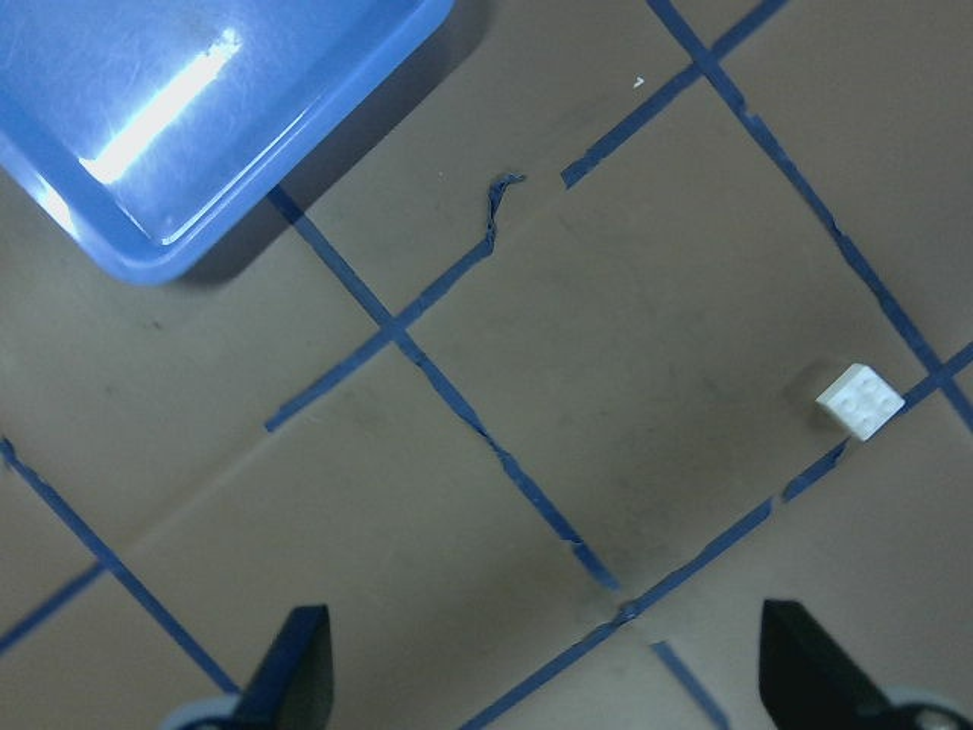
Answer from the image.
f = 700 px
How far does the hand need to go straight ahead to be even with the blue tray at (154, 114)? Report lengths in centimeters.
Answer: I'd say 26.9 centimeters.
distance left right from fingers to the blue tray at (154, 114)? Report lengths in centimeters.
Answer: Best guess: 20.9 centimeters to the left.
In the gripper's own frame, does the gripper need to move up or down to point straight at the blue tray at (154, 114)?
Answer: Move the gripper up.
